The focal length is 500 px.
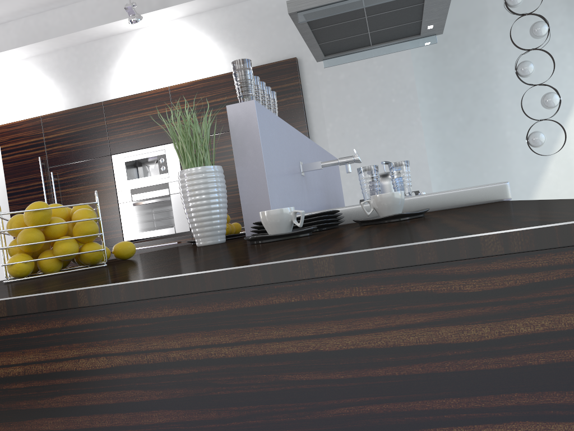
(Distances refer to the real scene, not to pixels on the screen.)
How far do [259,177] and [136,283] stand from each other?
112 cm

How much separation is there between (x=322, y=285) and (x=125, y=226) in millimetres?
5273

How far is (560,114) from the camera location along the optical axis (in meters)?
5.29

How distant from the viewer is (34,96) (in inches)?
226

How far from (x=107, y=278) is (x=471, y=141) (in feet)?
17.8

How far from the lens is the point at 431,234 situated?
0.53 m

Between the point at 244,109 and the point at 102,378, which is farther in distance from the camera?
the point at 244,109

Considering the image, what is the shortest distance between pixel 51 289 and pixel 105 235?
5207mm

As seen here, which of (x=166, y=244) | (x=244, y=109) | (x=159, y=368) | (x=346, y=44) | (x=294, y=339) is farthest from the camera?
(x=166, y=244)

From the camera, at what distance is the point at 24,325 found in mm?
564

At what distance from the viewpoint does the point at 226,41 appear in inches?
205

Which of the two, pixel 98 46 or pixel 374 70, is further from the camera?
pixel 98 46

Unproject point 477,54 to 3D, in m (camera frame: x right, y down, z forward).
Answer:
(2.09, -1.77, 5.46)

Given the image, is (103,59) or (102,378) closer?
(102,378)

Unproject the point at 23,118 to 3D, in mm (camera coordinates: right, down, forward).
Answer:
(-3061, -1129, 5770)

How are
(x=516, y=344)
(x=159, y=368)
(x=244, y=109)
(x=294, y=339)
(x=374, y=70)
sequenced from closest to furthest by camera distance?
(x=516, y=344)
(x=294, y=339)
(x=159, y=368)
(x=244, y=109)
(x=374, y=70)

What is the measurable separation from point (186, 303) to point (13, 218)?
736 mm

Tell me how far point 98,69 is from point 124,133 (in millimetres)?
820

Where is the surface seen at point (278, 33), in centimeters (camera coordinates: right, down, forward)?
(-9, -185, 507)

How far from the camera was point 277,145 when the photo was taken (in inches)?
72.5

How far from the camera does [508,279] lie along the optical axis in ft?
1.47

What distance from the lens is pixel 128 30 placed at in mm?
5398

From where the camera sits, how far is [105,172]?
5.48 m
